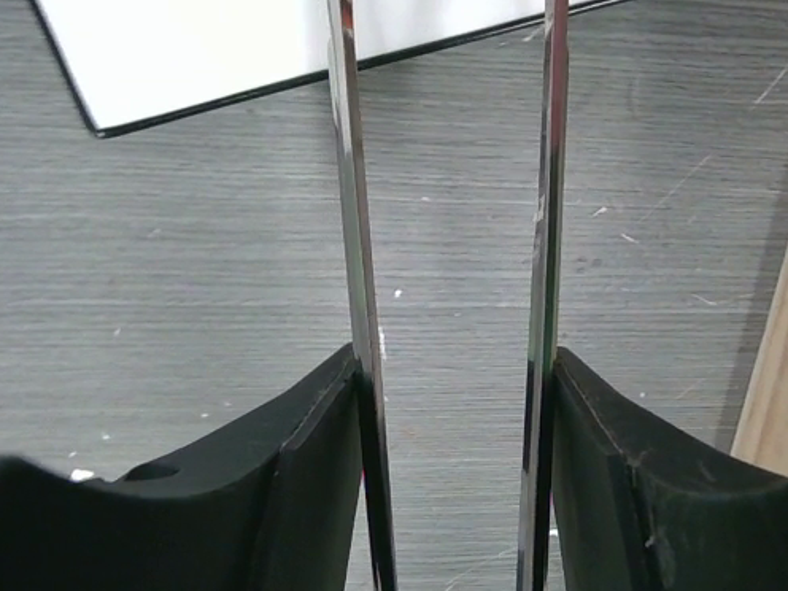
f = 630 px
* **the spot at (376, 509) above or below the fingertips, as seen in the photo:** below
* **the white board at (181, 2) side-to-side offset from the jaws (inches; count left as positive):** 3.2
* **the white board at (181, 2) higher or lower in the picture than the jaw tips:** higher
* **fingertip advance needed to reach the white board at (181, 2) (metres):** 0.097
